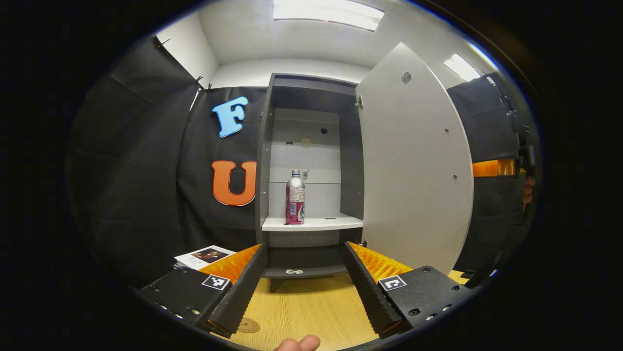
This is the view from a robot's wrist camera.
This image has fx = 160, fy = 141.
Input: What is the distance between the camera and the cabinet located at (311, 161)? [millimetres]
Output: 742 millimetres
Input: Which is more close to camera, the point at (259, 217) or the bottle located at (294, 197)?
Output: the point at (259, 217)
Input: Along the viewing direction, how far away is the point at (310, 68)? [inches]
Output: 55.5 inches
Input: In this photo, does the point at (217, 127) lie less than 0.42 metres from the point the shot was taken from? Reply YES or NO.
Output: NO
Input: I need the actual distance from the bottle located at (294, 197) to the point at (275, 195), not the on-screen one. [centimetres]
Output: 23.2 centimetres
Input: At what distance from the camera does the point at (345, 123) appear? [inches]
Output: 27.3 inches
